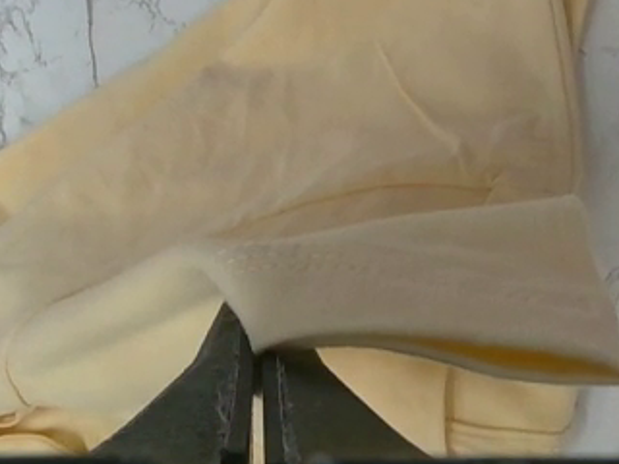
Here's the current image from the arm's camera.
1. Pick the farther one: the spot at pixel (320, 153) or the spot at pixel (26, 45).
spot at pixel (26, 45)
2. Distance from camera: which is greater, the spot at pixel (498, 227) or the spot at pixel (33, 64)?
spot at pixel (33, 64)
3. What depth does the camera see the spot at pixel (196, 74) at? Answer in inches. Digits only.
12.9
